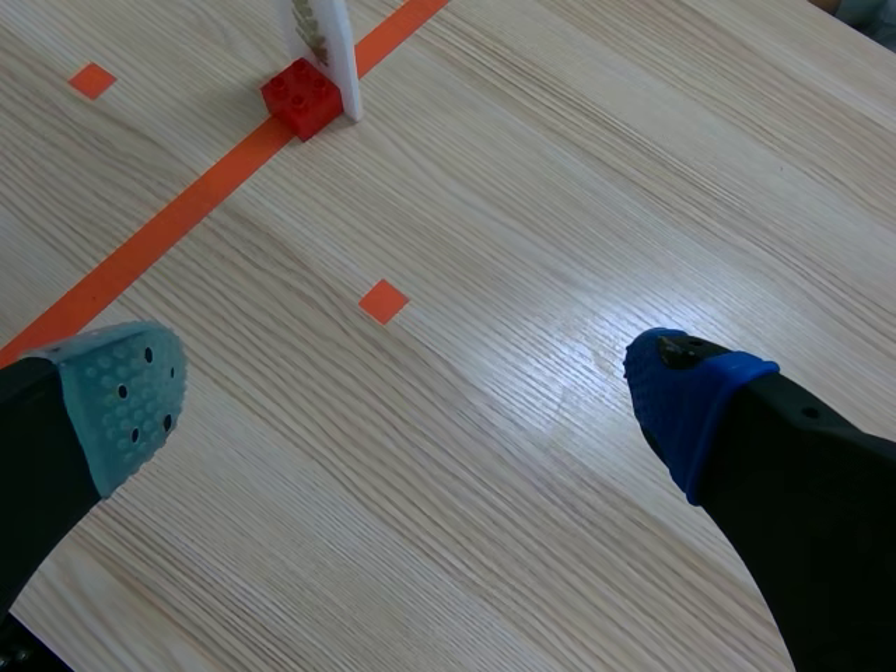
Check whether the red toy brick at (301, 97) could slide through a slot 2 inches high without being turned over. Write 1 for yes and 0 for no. 1
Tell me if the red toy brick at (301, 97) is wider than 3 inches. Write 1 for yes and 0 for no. 0
